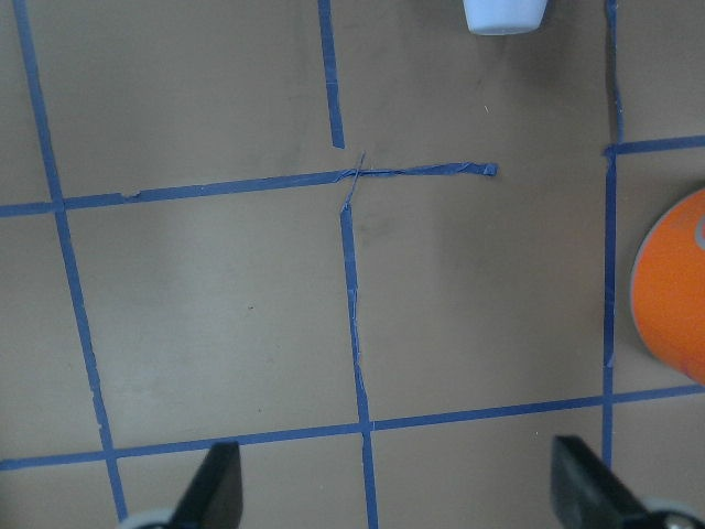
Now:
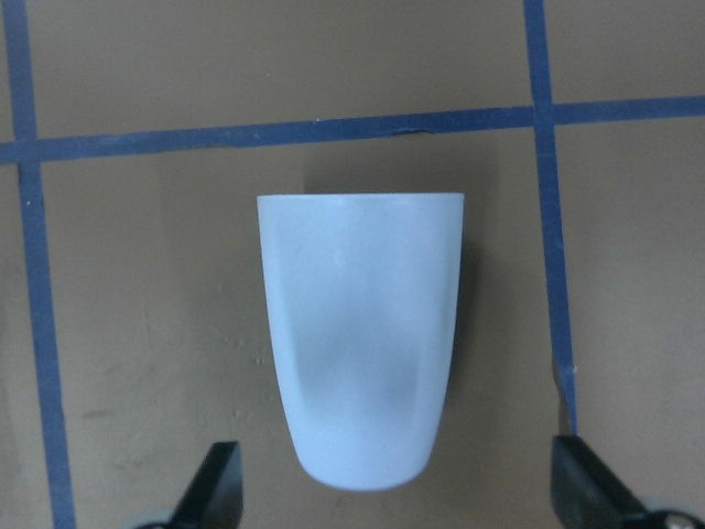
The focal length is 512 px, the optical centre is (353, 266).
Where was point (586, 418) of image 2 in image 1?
[621, 36]
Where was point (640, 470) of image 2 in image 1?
[651, 69]
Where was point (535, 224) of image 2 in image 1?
out of view
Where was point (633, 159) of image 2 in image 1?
out of view
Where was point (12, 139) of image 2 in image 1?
out of view
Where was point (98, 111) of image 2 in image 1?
out of view
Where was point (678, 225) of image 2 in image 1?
out of view
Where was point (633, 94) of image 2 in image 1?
out of view
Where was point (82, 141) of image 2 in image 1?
out of view
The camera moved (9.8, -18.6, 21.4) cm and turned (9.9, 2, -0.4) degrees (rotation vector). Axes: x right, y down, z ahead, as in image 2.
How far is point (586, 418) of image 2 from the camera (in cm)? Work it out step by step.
Same point in image 1: (621, 36)
Lens distortion: small
Corrected for the turn = (621, 36) rotated by (-9.9, -2, 0.4) degrees = (585, 140)
Parallax in y = 140 − 418 = -278 px
Pixels from centre = 140 − 266 = -126 px
Depth = (focal length × move down − pixels from centre × move ahead) / parallax = (512 × (-18.6) − (-126) × 21.4) / (-278) = (-9523.2 − (-2696.4)) / (-278) = -6826.8 / (-278) = 24.6 cm
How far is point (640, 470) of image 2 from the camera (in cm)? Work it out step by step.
Same point in image 1: (651, 69)
Lens distortion: small
Corrected for the turn = (651, 69) rotated by (-9.9, -2, 0.4) degrees = (615, 170)
Parallax in y = 170 − 470 = -300 px
Pixels from centre = 170 − 266 = -96 px
Depth = (focal length × move down − pixels from centre × move ahead) / parallax = (512 × (-18.6) − (-96) × 21.4) / (-300) = (-9523.2 − (-2054.4)) / (-300) = -7468.8 / (-300) = 24.9 cm
